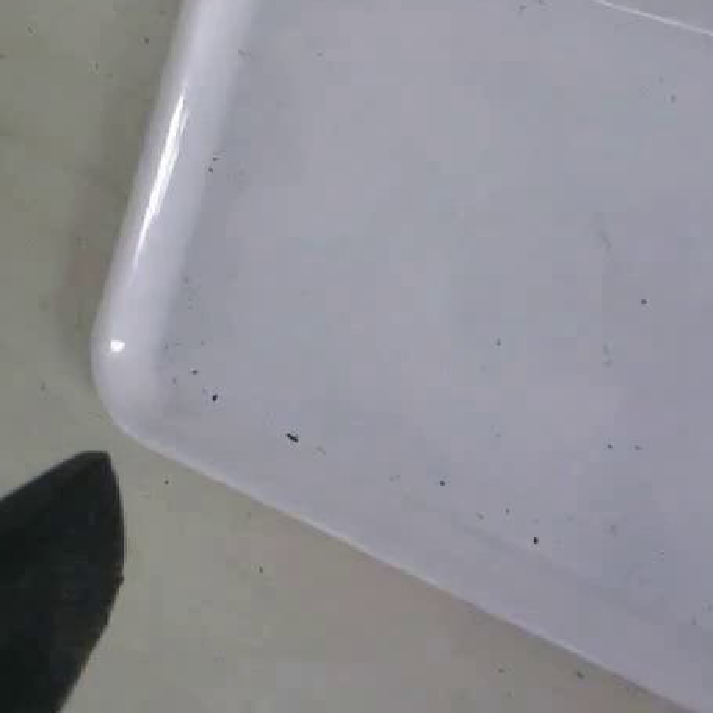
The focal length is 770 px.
The arm brings its fingertips to the white tray at (505, 257) by translating the gripper 1.9 centimetres right, 0.4 centimetres up and 12.2 centimetres forward.
